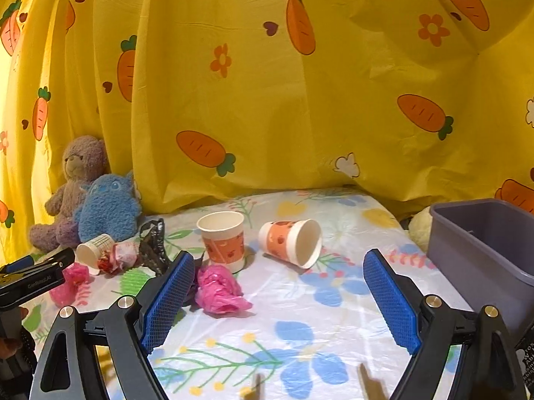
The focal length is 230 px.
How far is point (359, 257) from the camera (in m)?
0.326
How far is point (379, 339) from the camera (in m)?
0.191
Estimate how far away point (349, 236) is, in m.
0.373
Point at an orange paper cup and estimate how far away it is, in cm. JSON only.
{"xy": [295, 242], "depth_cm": 30.3}
